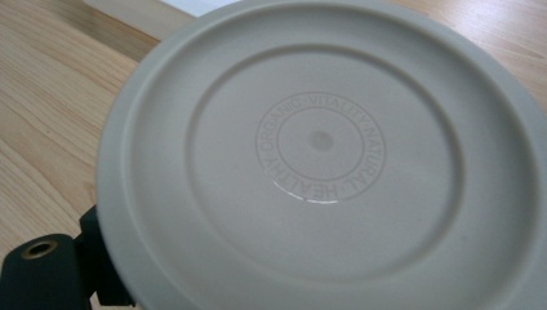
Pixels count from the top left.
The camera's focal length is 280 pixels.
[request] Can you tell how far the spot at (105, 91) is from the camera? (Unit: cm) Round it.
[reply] 20
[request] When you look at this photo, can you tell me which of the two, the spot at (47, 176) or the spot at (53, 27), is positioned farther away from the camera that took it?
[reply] spot at (53, 27)
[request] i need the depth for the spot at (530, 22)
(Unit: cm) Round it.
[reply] 25
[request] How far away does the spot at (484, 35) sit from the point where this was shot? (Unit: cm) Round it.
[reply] 24
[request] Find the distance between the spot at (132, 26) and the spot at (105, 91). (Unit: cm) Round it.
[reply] 6
